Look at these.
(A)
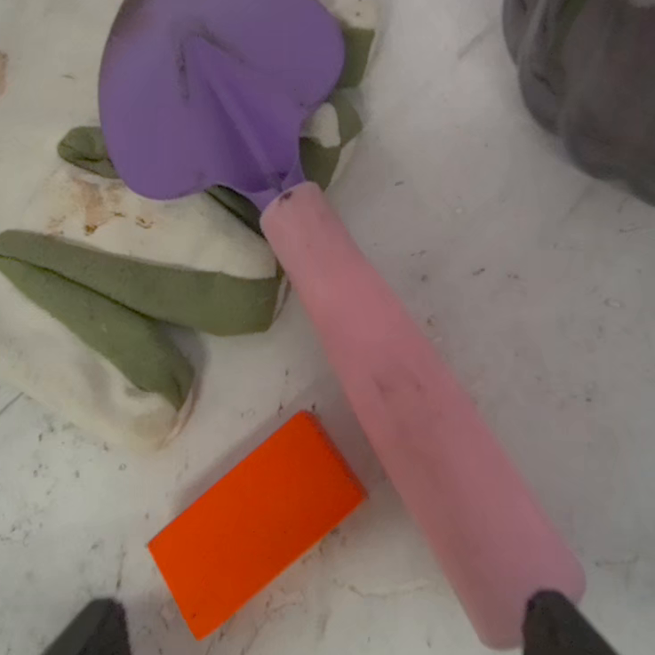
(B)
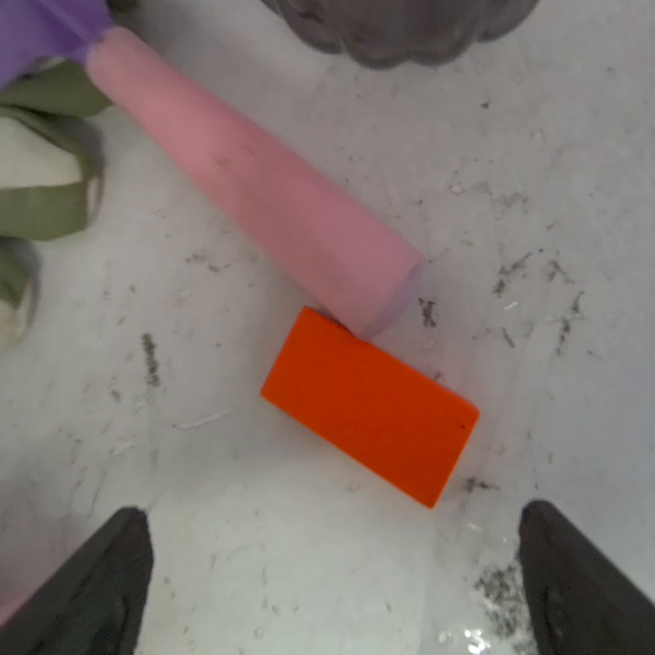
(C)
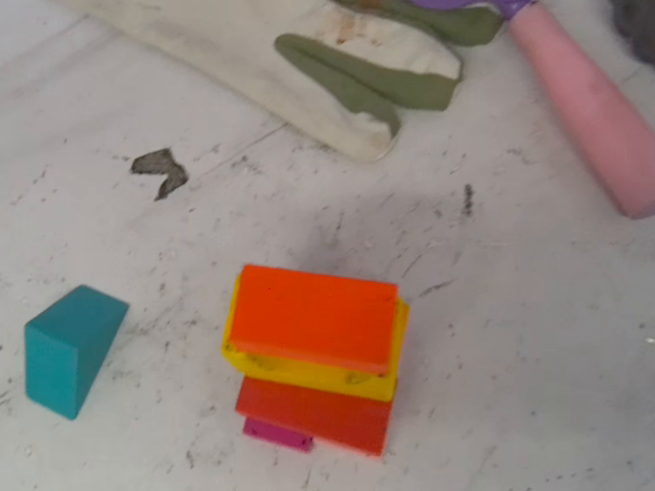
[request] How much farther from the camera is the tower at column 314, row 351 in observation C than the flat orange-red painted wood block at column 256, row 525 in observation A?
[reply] 1.6 inches
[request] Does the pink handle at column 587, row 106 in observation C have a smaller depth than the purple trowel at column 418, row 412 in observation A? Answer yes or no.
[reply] No
